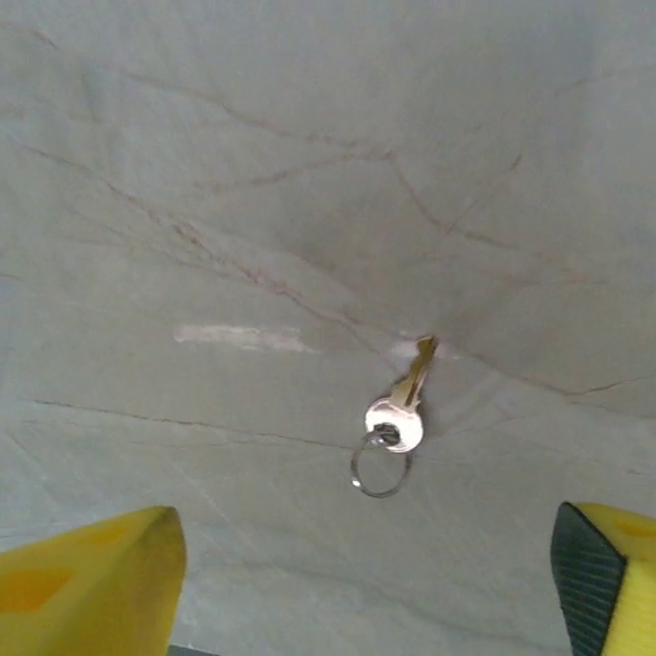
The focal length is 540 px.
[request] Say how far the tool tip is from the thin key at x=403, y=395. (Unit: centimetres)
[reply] 3.6 cm
